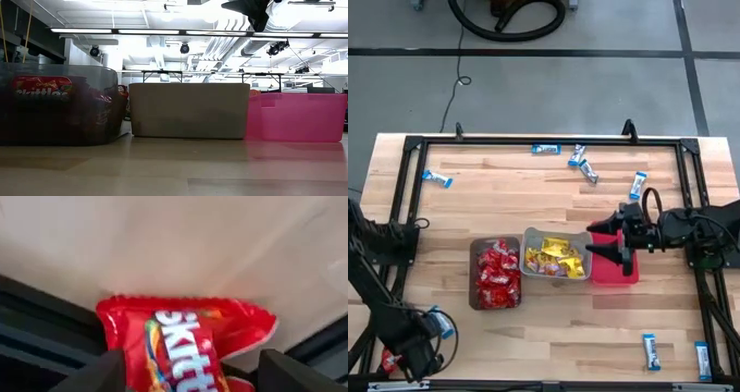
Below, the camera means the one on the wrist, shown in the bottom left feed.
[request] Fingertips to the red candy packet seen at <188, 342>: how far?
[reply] 0.017 m
